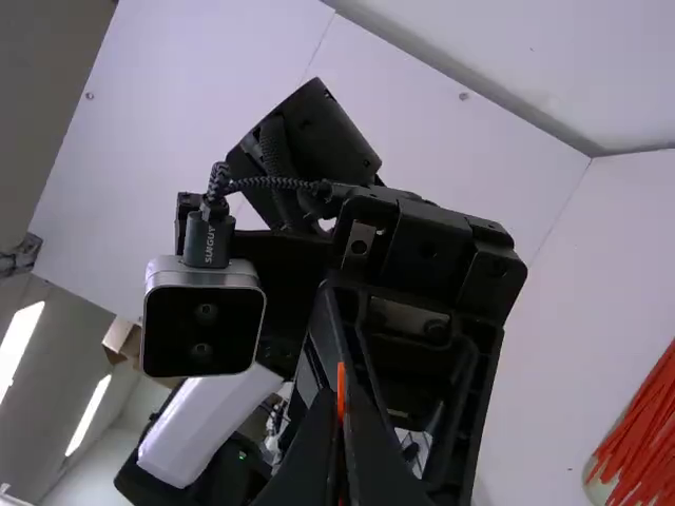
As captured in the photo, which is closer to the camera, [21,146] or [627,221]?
[627,221]

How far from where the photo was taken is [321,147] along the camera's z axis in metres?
0.206

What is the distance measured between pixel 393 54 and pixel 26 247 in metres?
0.842

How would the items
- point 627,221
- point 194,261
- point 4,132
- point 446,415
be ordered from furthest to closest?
point 4,132 → point 627,221 → point 194,261 → point 446,415

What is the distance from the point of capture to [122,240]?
861mm

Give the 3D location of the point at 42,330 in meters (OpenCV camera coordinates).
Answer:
(-2.034, 0.499, 2.811)

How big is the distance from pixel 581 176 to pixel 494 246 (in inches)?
33.77

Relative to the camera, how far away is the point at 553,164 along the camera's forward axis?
85.3 cm

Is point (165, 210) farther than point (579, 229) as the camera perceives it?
Yes

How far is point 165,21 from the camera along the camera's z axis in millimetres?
795

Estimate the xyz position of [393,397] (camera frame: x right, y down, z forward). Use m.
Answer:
(0.019, 0.049, 0.144)

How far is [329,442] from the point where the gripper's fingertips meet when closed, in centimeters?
2.8

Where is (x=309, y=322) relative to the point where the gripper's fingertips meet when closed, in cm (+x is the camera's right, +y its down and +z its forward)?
(-1.1, -1.1, 5.7)

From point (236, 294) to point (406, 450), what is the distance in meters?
0.847

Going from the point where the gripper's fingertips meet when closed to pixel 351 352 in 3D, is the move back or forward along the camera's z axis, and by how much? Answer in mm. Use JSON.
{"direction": "forward", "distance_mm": 32}

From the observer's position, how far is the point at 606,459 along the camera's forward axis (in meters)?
0.498

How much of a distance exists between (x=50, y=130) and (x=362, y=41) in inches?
26.31

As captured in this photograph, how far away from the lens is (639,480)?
452 mm

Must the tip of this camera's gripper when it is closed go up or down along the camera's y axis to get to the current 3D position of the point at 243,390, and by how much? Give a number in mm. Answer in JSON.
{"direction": "down", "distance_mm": 59}

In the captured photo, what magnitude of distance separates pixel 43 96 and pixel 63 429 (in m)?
3.839

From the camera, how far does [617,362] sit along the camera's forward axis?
0.555 metres

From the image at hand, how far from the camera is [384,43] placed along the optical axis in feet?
2.654

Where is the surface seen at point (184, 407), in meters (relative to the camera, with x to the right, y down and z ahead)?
(-0.120, 0.116, 0.318)

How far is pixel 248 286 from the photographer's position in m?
0.150

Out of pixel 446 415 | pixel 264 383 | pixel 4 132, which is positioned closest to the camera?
pixel 446 415

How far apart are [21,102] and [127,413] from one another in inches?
187.80

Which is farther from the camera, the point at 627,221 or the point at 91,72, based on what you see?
the point at 91,72
